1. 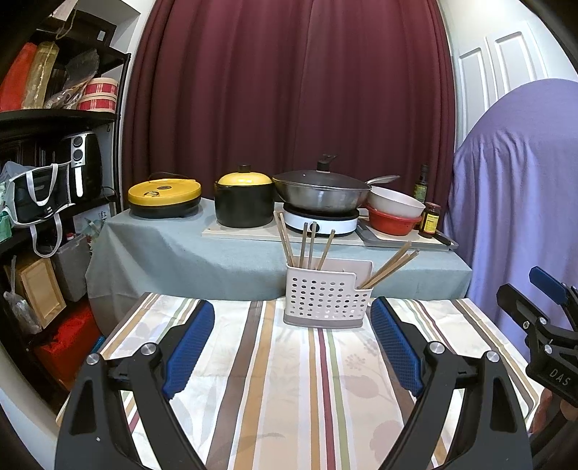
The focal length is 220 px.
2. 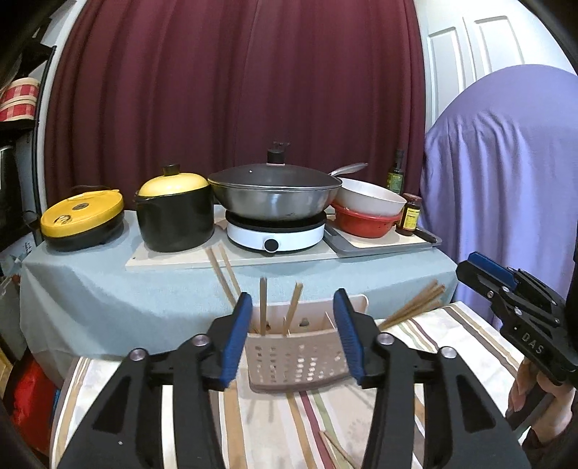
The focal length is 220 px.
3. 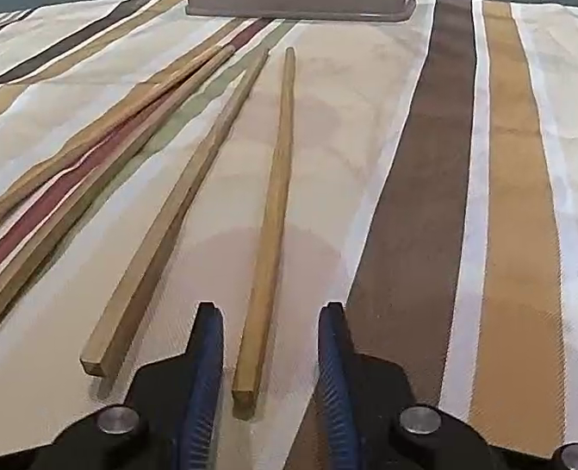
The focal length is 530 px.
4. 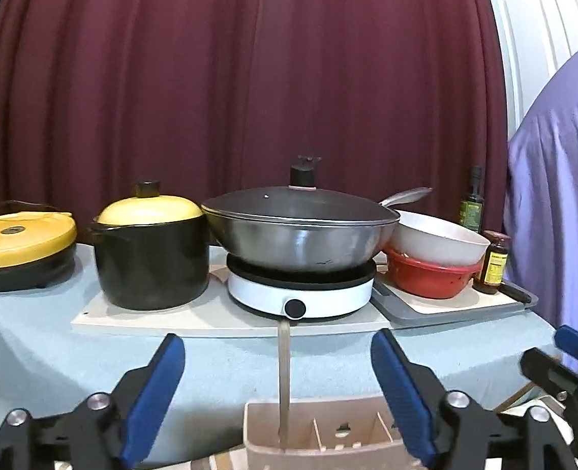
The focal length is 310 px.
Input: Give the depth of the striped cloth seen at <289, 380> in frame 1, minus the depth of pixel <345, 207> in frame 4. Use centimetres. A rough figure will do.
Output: -12 centimetres
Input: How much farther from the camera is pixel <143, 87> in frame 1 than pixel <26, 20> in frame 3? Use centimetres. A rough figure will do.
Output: 32 centimetres
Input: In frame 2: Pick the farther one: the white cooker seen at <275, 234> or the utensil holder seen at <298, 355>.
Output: The white cooker
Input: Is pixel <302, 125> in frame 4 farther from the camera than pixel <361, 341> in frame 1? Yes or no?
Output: Yes
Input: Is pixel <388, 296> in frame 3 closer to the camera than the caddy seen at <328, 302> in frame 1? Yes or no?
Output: Yes
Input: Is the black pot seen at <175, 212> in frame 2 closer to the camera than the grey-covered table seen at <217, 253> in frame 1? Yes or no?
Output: Yes
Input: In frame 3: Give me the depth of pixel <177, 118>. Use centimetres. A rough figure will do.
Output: 25 centimetres
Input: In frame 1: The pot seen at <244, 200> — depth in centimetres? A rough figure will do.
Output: 68 centimetres
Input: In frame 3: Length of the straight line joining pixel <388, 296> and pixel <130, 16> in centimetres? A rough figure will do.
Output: 39 centimetres
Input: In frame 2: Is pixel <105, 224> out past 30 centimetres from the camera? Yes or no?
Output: Yes
